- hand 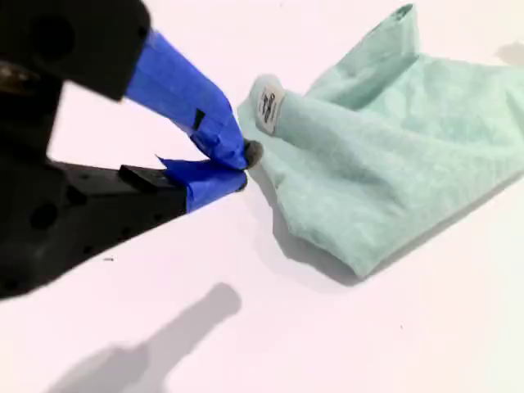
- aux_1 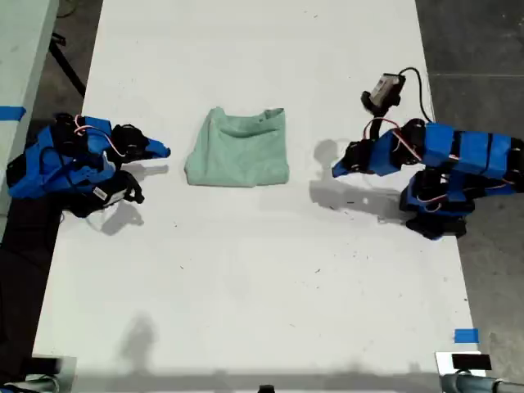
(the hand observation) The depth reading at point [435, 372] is 12 centimeters.
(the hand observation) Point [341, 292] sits 16 centimeters from the camera.
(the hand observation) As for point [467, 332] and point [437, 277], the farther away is point [437, 277].
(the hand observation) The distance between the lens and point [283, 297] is 16 centimeters.
